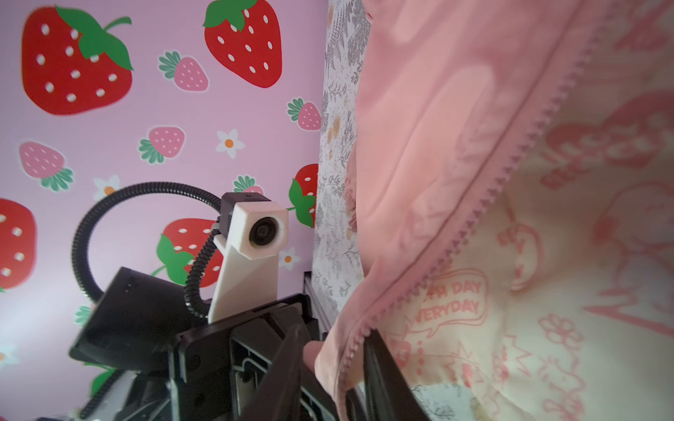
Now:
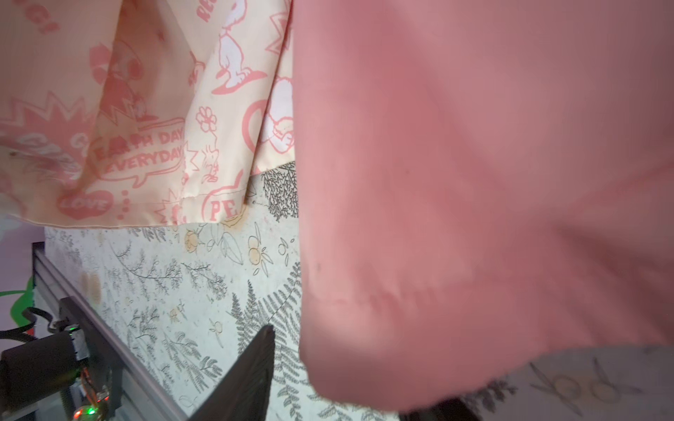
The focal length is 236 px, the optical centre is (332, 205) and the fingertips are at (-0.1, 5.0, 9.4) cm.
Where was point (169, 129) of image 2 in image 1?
[462, 279]
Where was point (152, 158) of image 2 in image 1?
[445, 310]
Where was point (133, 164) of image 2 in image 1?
[429, 316]
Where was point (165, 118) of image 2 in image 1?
[459, 267]
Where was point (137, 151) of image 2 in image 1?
[432, 303]
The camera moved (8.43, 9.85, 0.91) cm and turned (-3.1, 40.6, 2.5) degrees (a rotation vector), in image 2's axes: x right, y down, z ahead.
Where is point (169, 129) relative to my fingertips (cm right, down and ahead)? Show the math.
In image 1: (462, 279)
Lens distortion: small
Without the rotation = (462, 279) rotated by (3.1, -40.6, -2.5) degrees = (285, 256)
Shift in y = 256 - 129 = 127 px
Pixels from centre = 256 - 205 = 51 px
Depth = (focal length · move down - pixels from centre · move ahead) / shift = (236 · 9.85 - 51 · 0.91) / 127 = (2324.6 - 46.41) / 127 = 2278.19 / 127 = 17.9 cm
Right of the camera ≈ -12.4 cm
Down from the camera ≈ -5.4 cm
Offset = (right, down, depth) - fingertips = (-12.4, -5.4, 17.9) - (-0.1, 5.0, 9.4) = (-12.3, -10.4, 8.5) cm
Would the fingertips close on that exact spot? no
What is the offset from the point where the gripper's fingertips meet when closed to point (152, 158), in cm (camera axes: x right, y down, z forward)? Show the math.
In image 1: (445, 310)
Lens distortion: small
Without the rotation = (445, 310) rotated by (3.1, -40.6, -2.5) degrees = (272, 287)
Shift in y = 287 - 158 = 129 px
Pixels from centre = 287 - 205 = 82 px
Depth = (focal length · move down - pixels from centre · move ahead) / shift = (236 · 9.85 - 82 · 0.91) / 129 = (2324.6 - 74.62) / 129 = 2249.98 / 129 = 17.4 cm
Right of the camera ≈ -13.3 cm
Down from the camera ≈ -3.2 cm
Offset = (right, down, depth) - fingertips = (-13.3, -3.2, 17.4) - (-0.1, 5.0, 9.4) = (-13.2, -8.2, 8.0) cm
Would the fingertips close on that exact spot? no
